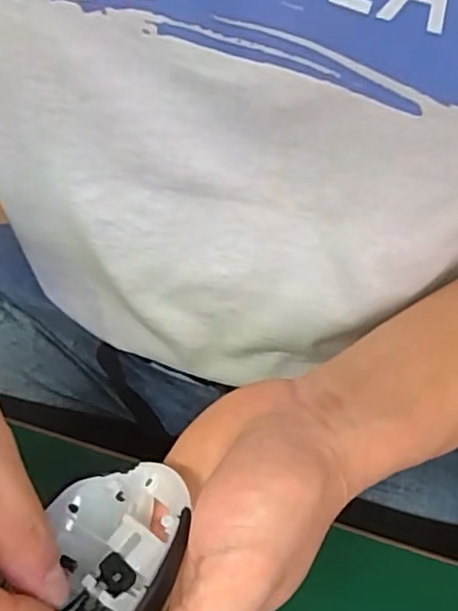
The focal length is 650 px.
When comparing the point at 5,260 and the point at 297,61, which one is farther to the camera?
the point at 5,260

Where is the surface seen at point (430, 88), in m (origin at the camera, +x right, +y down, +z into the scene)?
(0.063, -0.064, 0.220)

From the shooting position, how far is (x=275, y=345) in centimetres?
34.9

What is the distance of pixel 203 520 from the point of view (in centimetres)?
22.1

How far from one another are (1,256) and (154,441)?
18.0cm

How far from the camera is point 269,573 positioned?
8.06 inches

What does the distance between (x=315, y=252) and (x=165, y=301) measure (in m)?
0.09

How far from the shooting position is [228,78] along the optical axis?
0.25 metres

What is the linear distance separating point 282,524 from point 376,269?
126mm

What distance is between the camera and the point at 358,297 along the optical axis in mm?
304

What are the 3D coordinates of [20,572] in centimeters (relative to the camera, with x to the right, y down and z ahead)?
(-7.6, 9.7, 22.6)

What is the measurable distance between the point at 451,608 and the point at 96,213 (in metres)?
0.26

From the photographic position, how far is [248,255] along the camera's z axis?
1.027 feet

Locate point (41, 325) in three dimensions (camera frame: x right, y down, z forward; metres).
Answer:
(-0.132, 0.018, 0.477)

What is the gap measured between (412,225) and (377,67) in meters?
0.07

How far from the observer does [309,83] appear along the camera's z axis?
236mm

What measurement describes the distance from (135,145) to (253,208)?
2.11 inches

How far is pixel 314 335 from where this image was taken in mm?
333

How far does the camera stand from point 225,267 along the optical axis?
32.3cm
